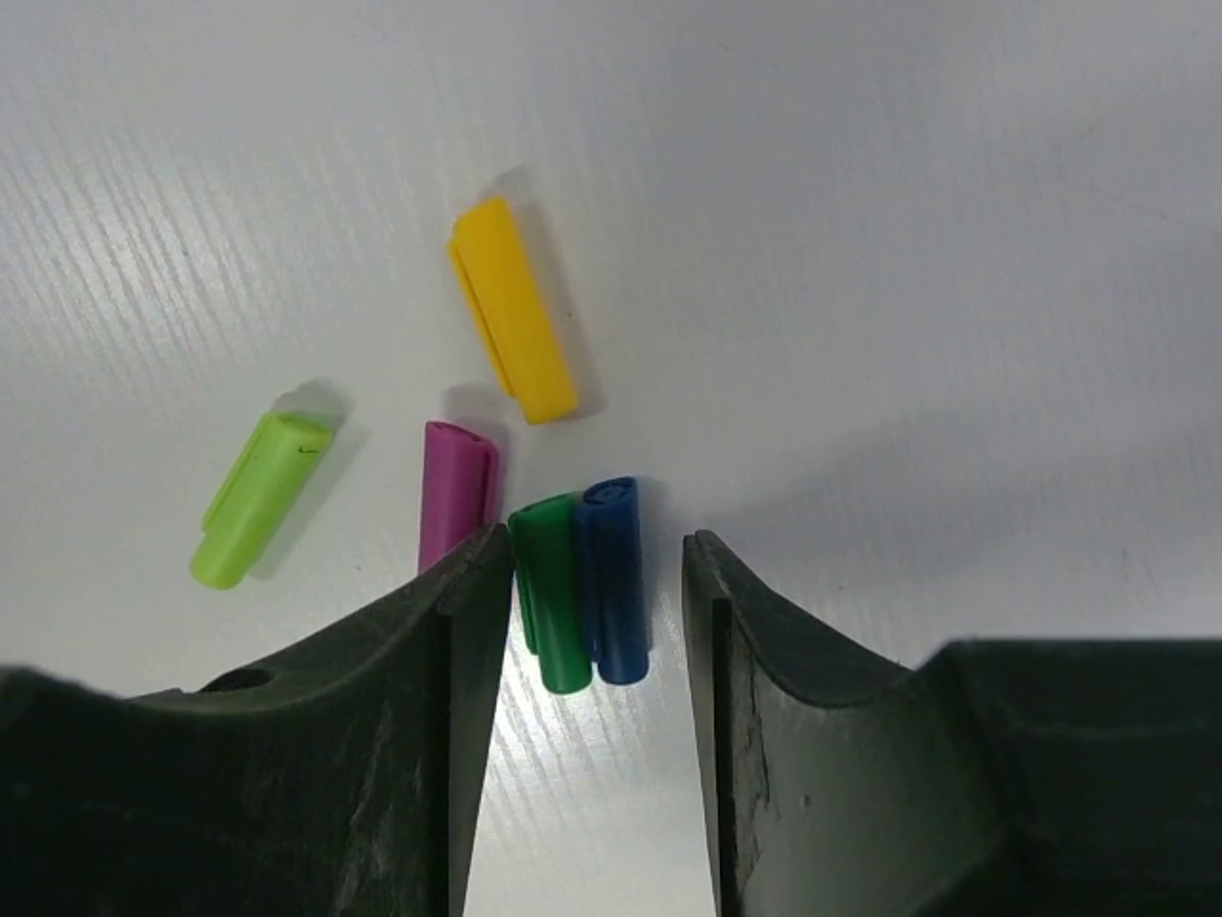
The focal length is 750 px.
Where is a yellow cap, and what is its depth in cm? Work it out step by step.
Location: (485, 243)
Edge pixels: (472, 210), (549, 420)
Span in the image = √((549 − 472)² + (420 − 210)²) = 224 px
True span ≈ 4.1 cm
Distance from the camera = focal length × true span / span in the image = 750 × 4.1 / 224 = 13.7 cm
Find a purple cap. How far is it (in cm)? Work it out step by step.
Location: (461, 491)
Edge pixels: (423, 495), (498, 499)
Span in the image = √((498 − 423)² + (499 − 495)²) = 75 px
True span ≈ 1.5 cm
Distance from the camera = focal length × true span / span in the image = 750 × 1.5 / 75 = 15.0 cm
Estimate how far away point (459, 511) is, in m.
0.150
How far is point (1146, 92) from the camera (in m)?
0.132
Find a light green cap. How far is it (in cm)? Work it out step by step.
Location: (287, 444)
Edge pixels: (226, 482), (283, 517)
Span in the image = √((283 − 226)² + (517 − 482)²) = 67 px
True span ≈ 1.3 cm
Distance from the camera = focal length × true span / span in the image = 750 × 1.3 / 67 = 14.6 cm
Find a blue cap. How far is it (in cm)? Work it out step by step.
Location: (604, 516)
Edge pixels: (603, 481), (619, 683)
Span in the image = √((619 − 603)² + (683 − 481)²) = 203 px
True span ≈ 4.1 cm
Distance from the camera = focal length × true span / span in the image = 750 × 4.1 / 203 = 15.1 cm
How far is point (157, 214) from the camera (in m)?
0.147
